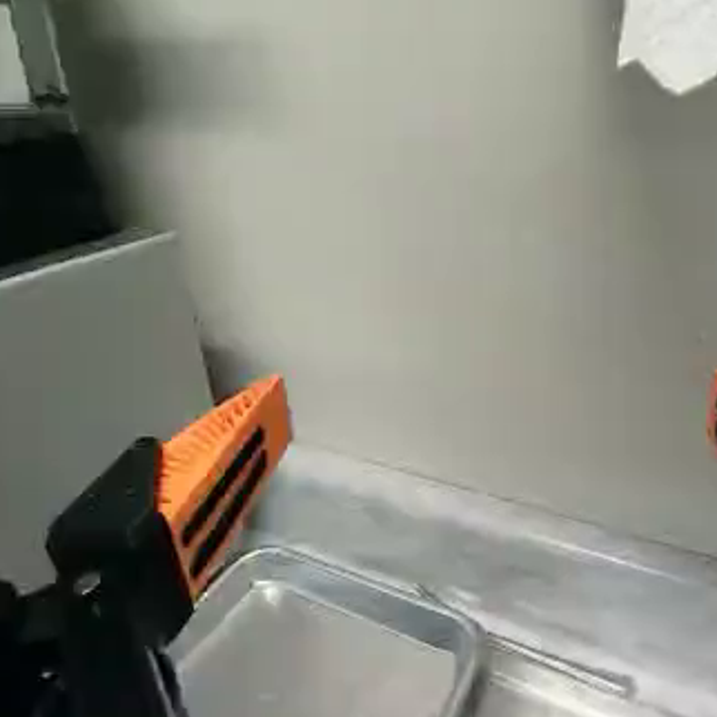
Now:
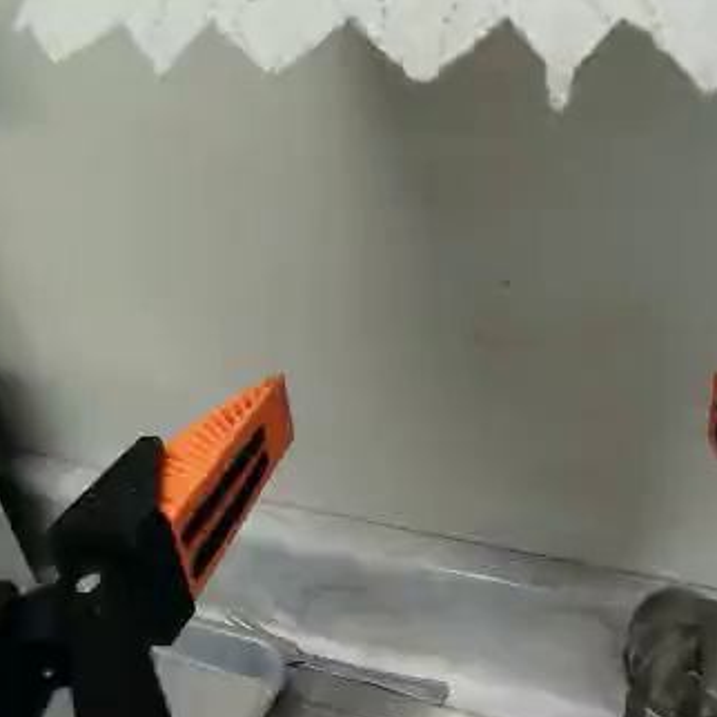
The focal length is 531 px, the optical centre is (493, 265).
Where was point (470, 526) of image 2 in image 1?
[662, 526]
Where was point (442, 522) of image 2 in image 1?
[632, 519]
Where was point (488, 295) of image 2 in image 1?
[716, 301]
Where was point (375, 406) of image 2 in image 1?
[579, 402]
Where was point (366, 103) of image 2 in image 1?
[614, 117]
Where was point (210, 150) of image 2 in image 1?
[450, 157]
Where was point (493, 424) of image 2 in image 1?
[702, 427]
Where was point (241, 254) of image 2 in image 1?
[466, 254]
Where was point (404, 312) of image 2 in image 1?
[623, 314]
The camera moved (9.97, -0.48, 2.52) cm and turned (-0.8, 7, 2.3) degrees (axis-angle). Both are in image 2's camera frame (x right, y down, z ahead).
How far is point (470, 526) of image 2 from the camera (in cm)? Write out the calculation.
Same point in image 1: (662, 526)
Lens distortion: small
With the camera's turn undone = (662, 526) rotated by (0.8, -7, -2.3) degrees = (602, 503)
Disparity in x = 602 - 470 = 132 px
Pixels from centre = 602 - 493 = 109 px
Depth = (focal length · move right - pixels from centre · move ahead) / disparity = (531 · 9.97 - 109 · 2.52) / 132 = (5294.07 - 274.68) / 132 = 5019.39 / 132 = 38.0 cm
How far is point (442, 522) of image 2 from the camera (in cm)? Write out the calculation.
Same point in image 1: (632, 519)
Lens distortion: small
With the camera's turn undone = (632, 519) rotated by (0.8, -7, -2.3) degrees = (573, 499)
Disparity in x = 573 - 442 = 131 px
Pixels from centre = 573 - 493 = 80 px
Depth = (focal length · move right - pixels from centre · move ahead) / disparity = (531 · 9.97 - 80 · 2.52) / 131 = (5294.07 - 201.6) / 131 = 5092.47 / 131 = 38.9 cm
